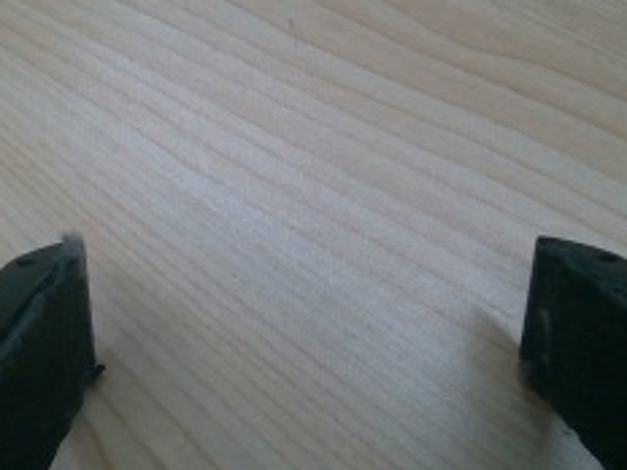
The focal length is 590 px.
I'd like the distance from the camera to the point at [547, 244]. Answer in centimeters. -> about 10.3 cm
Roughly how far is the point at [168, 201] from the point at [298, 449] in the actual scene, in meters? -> about 0.073 m
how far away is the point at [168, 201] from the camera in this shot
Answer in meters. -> about 0.159 m
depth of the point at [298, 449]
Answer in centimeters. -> about 13.4 cm
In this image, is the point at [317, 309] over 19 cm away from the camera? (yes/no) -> no
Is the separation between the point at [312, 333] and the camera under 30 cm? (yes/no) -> yes
